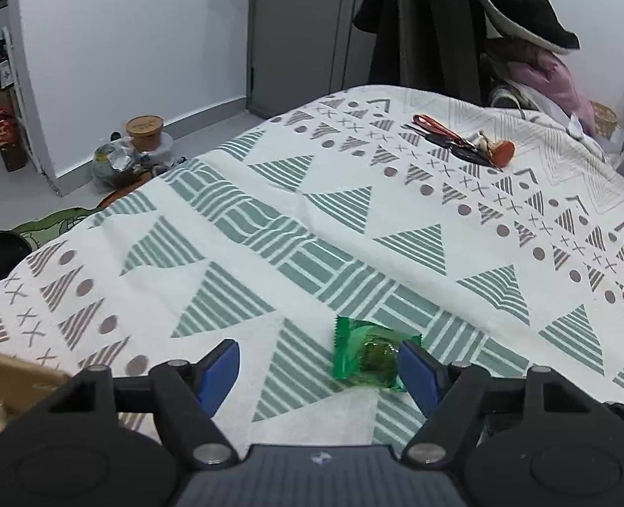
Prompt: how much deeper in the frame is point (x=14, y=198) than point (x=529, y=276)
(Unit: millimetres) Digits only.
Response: 764

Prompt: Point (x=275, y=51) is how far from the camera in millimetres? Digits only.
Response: 1357

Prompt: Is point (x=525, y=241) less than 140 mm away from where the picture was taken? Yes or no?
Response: No

